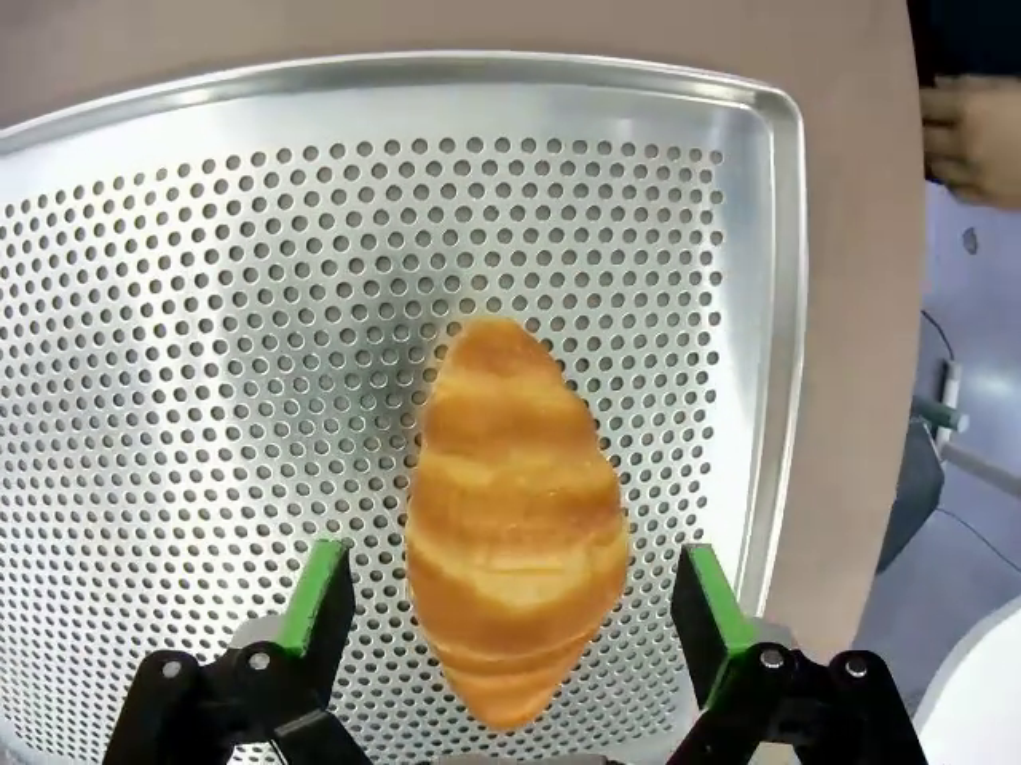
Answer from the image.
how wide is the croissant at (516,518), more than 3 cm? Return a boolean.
true
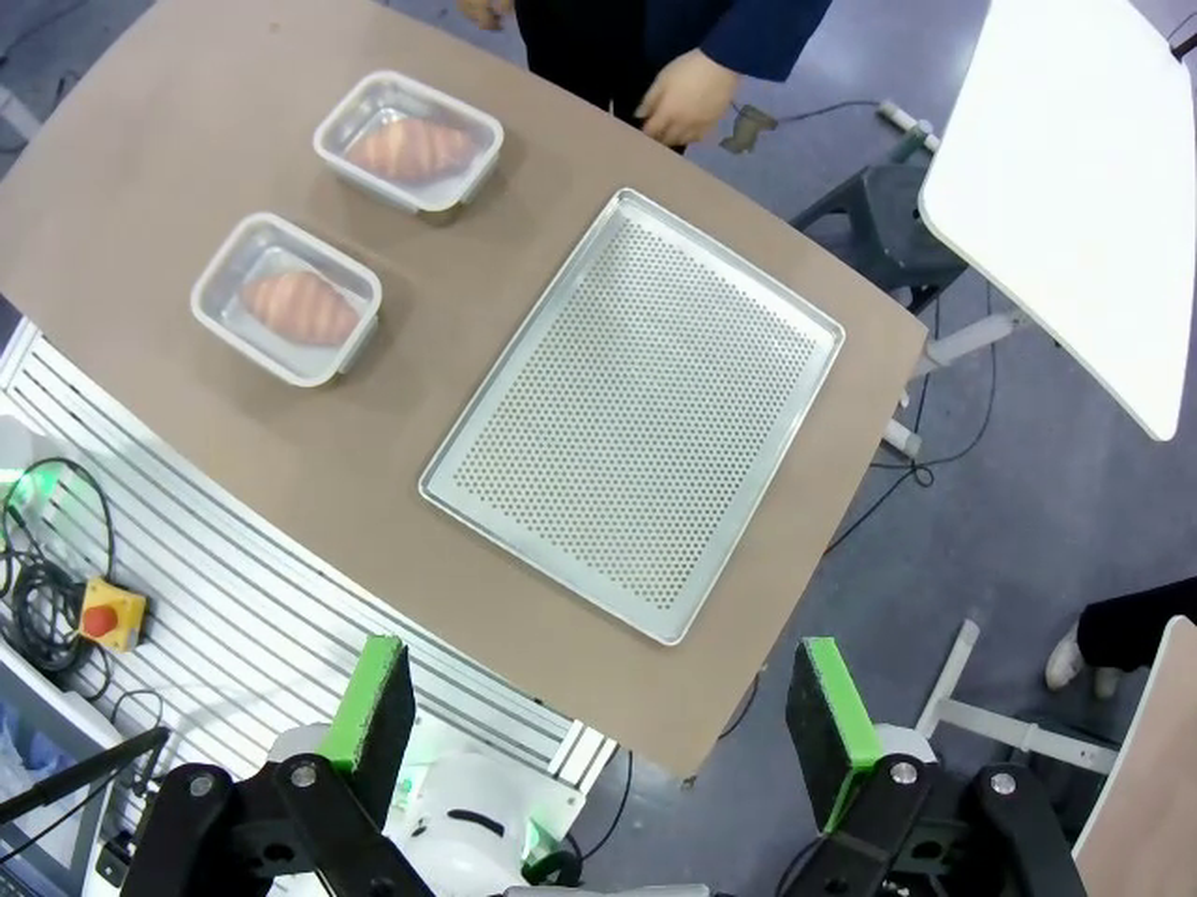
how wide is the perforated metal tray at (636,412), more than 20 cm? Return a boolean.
true
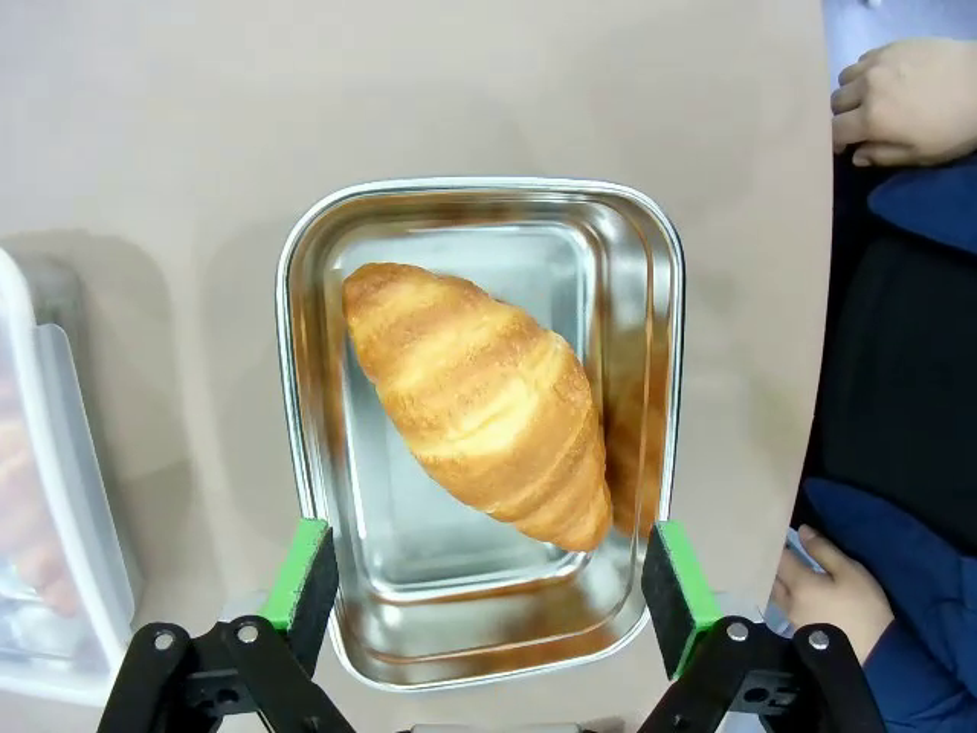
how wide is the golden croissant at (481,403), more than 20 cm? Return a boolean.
false
